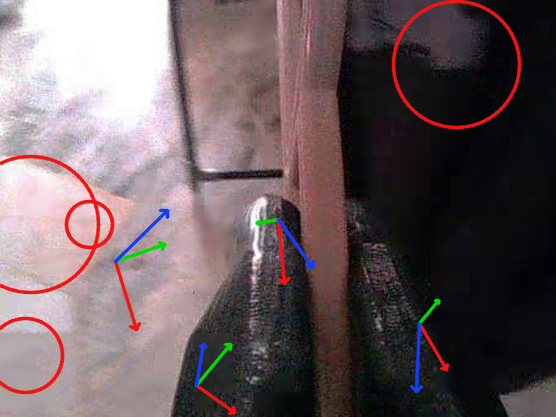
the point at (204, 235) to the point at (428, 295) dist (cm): 81.9
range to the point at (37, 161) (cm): 98.5
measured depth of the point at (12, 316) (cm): 80.2
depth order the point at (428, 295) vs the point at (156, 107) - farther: point at (156, 107)
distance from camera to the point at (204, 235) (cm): 87.2
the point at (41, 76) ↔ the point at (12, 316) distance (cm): 60.4
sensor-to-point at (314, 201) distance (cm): 7.9
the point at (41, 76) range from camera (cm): 114.5
